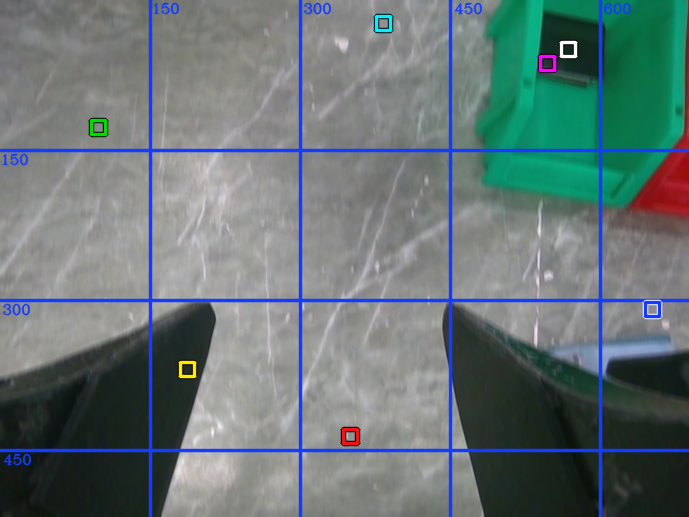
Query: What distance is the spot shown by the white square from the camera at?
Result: Roughly 0.363 metres from the viewpoint.
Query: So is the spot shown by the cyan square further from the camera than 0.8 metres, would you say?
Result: no
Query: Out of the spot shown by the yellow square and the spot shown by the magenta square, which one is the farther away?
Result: It's the spot shown by the magenta square.
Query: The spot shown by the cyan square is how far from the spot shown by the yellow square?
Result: That's roughly 0.340 metres.
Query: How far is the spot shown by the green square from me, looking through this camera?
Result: Estimated at 0.324 metres.
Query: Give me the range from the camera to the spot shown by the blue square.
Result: About 0.356 metres from the camera.
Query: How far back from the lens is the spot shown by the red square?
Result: I'd estimate 0.318 metres.
